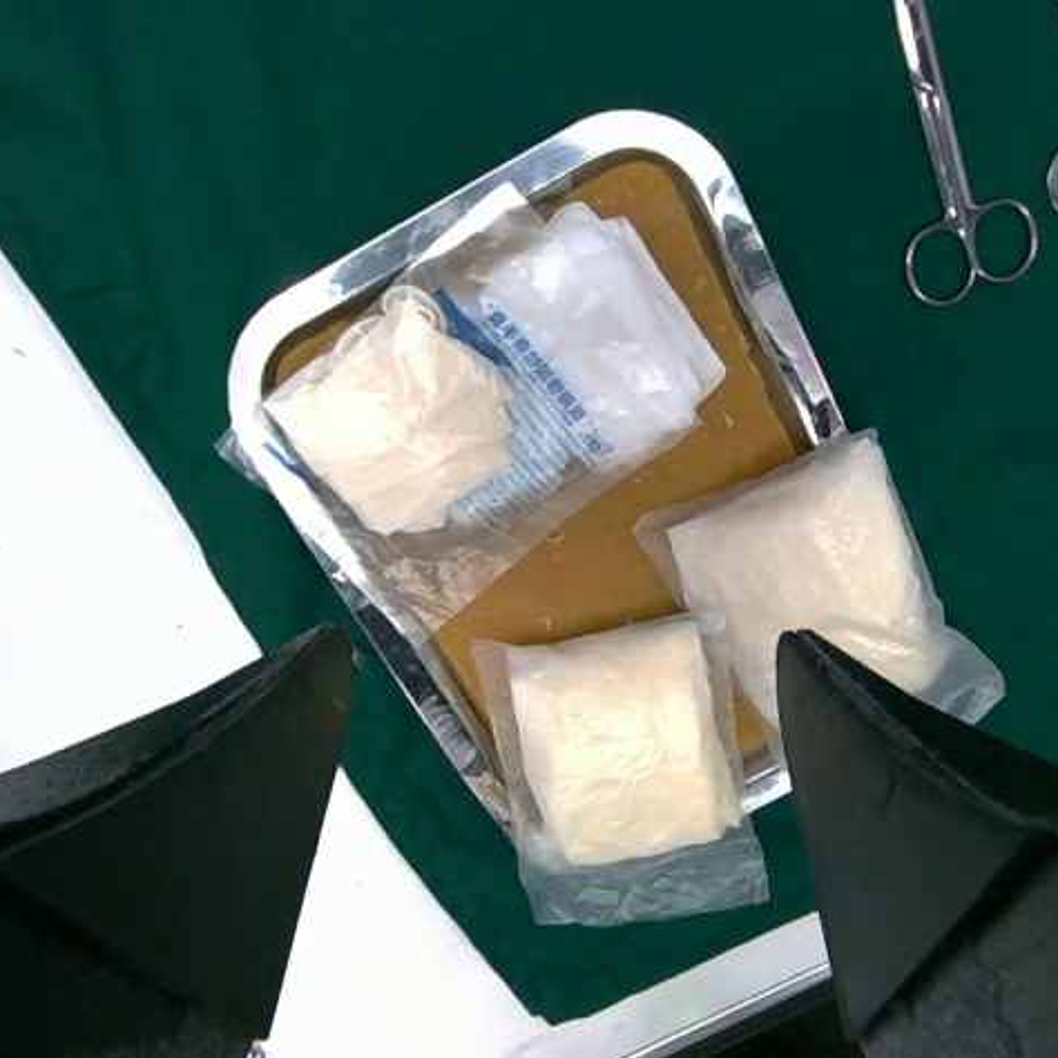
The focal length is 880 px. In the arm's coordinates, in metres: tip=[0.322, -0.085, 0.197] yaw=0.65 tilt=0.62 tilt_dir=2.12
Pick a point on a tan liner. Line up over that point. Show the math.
Tan liner: at (568, 585)
Spot straight below the gripper: (553, 467)
Gap right in the image ≈ 0.005 m
Gap up in the image ≈ -0.048 m
Image right, in the arm's axes = (cos(yaw), sin(yaw)) = (cos(0.65), sin(0.65)) = (0.796, 0.605)
Image up, in the arm's axes = (-sin(yaw), cos(yaw)) = (-0.605, 0.796)
Move = gap right × image right + gap up × image up = 0.005 × (0.796, 0.605) + (-0.048) × (-0.605, 0.796) = (0.033, -0.035) m
Target = tip + move = (0.322, -0.085) + (0.033, -0.035) = (0.355, -0.120) m
Distance to move = √(0.033² + (-0.035)²) = 0.048 m
Already lined up (within 0.02 m)? 0.048 ≥ 0.02, so no
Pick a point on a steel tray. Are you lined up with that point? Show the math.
Steel tray: at (559, 139)
Spot straight below the gripper: (553, 467)
Gap right in the image ≈ 0.002 m
Gap up in the image ≈ 0.107 m
Image right, in the arm's axes = (cos(yaw), sin(yaw)) = (cos(0.65), sin(0.65)) = (0.796, 0.605)
Image up, in the arm's axes = (-sin(yaw), cos(yaw)) = (-0.605, 0.796)
Move = gap right × image right + gap up × image up = 0.002 × (0.796, 0.605) + 0.107 × (-0.605, 0.796) = (-0.063, 0.086) m
Target = tip + move = (0.322, -0.085) + (-0.063, 0.086) = (0.259, 0.001) m
Distance to move = √((-0.063)² + 0.086²) = 0.107 m
Lined up (within 0.02 m)? 0.107 ≥ 0.02, so no
